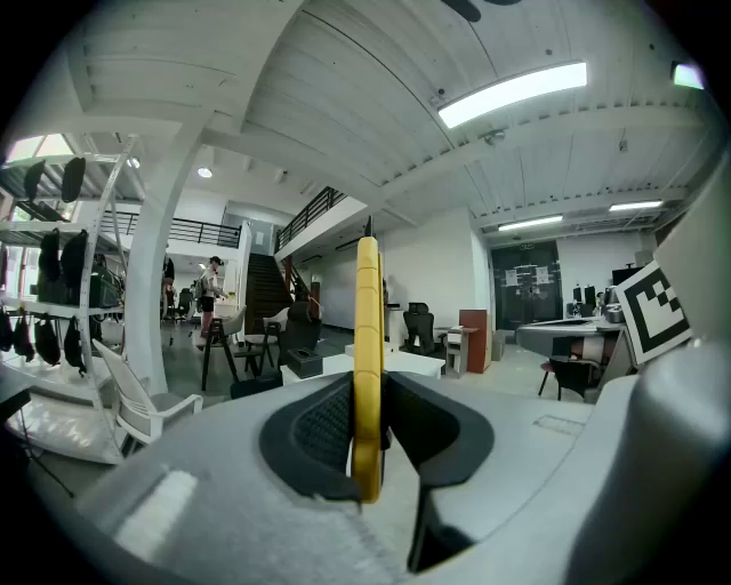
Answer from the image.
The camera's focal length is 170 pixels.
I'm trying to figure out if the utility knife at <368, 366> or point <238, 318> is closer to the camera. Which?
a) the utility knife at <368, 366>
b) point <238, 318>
a)

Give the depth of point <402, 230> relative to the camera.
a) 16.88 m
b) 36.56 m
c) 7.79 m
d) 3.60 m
d)

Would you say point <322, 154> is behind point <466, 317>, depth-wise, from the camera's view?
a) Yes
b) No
b)

